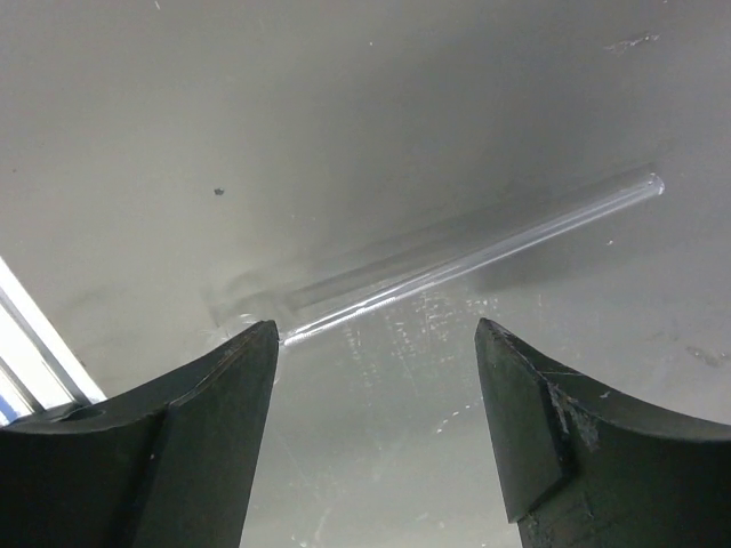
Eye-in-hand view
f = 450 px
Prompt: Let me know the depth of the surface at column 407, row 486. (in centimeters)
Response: 21.3 centimeters

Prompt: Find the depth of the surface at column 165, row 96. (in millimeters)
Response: 153 millimeters

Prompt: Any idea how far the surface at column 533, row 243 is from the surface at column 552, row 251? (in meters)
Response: 0.007 meters

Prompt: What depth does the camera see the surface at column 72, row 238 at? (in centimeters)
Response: 18.5 centimeters

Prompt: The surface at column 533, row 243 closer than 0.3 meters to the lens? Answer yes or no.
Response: yes

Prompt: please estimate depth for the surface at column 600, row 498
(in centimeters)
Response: 6.7 centimeters

